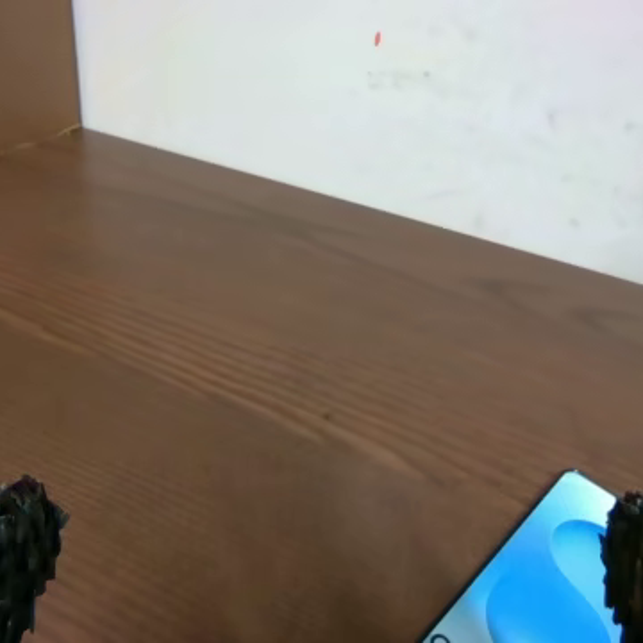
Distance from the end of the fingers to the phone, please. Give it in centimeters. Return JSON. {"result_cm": 21.2}
